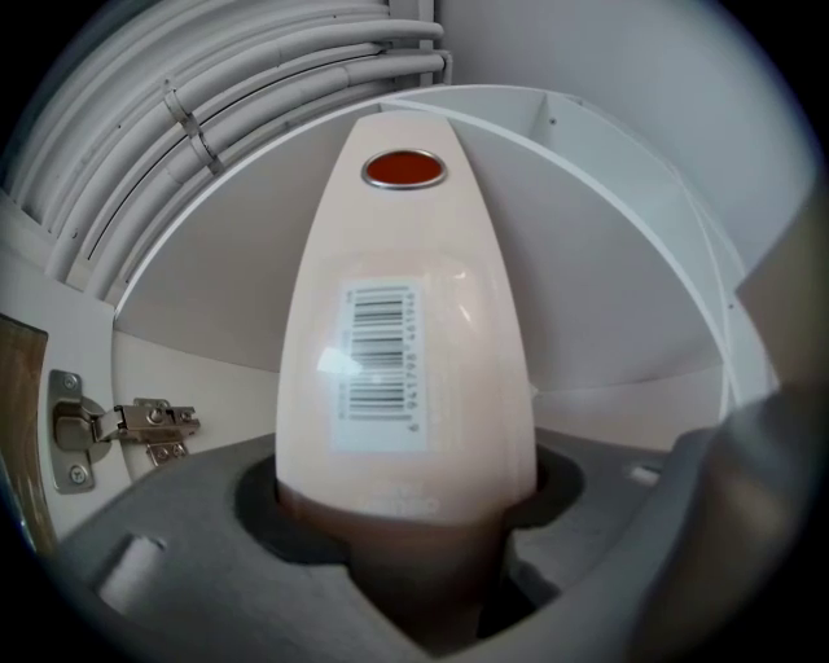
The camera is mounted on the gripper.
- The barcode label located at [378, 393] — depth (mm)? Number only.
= 67
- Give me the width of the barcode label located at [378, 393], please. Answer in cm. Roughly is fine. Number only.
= 3
